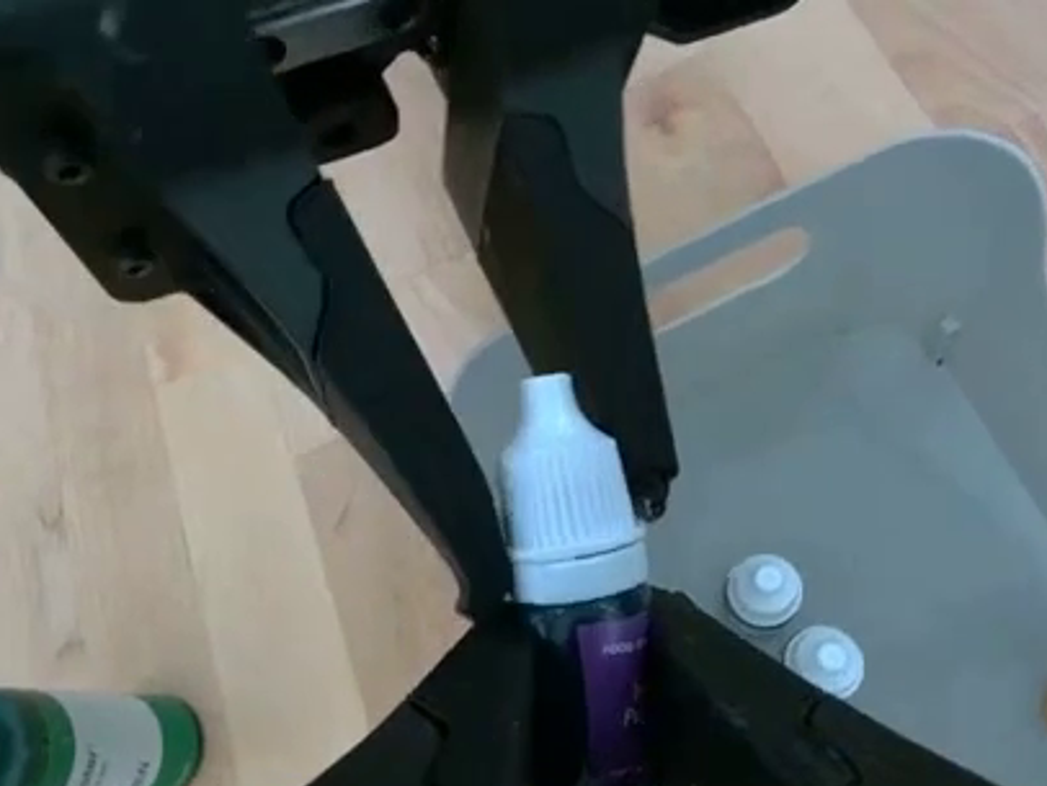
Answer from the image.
Input: Is the green bottle at column 9, row 748 the wrong answer to 'which is more to the right in this image, the green bottle at column 9, row 748 or the white dropper cap at column 764, row 581?'
(A) no
(B) yes
Output: B
Input: If a spotlight sweeping sideways lit the green bottle at column 9, row 748 first and then the white dropper cap at column 764, row 581, which way was it moving, right or left?
(A) left
(B) right
Output: B
Input: Sorting the green bottle at column 9, row 748 and the white dropper cap at column 764, row 581 by pixel row counted from the top, smallest first, which ends up first in the list: the green bottle at column 9, row 748 or the white dropper cap at column 764, row 581?
(A) the white dropper cap
(B) the green bottle
Output: A
